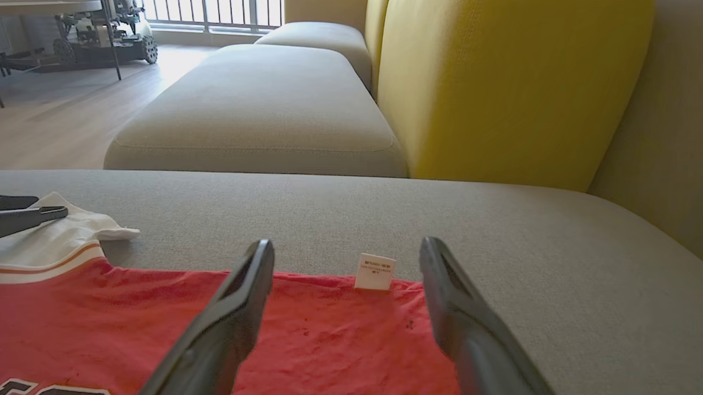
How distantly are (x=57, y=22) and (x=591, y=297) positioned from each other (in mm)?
3549

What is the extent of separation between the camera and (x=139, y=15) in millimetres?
2896

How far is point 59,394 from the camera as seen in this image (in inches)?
7.52

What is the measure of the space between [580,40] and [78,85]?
2.59m

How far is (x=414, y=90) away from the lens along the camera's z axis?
755 mm

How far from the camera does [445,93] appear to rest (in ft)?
2.03

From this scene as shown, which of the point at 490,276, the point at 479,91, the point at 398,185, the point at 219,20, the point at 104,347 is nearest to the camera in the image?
the point at 104,347

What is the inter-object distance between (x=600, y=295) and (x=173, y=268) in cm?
35.5

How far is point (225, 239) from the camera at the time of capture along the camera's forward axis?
32.3 centimetres

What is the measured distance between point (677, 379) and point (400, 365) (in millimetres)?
196

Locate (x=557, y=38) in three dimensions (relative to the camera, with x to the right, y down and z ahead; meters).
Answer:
(0.299, -0.231, 0.544)

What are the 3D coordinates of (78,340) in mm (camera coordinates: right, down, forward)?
(-175, 91, 220)

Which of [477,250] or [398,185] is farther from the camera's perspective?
[398,185]

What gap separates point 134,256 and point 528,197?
455mm

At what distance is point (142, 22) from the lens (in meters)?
2.89

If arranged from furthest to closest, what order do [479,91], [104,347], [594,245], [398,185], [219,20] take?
[219,20], [479,91], [398,185], [594,245], [104,347]

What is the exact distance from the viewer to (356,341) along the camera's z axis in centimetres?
23.5

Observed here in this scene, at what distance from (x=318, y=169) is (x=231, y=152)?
0.525 ft

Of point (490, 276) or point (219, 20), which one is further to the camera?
point (219, 20)

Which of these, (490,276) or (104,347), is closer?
(104,347)

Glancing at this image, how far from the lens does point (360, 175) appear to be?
705 mm

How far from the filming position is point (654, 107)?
547 millimetres

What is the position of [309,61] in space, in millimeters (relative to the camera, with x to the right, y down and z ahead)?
(-146, -467, 1275)
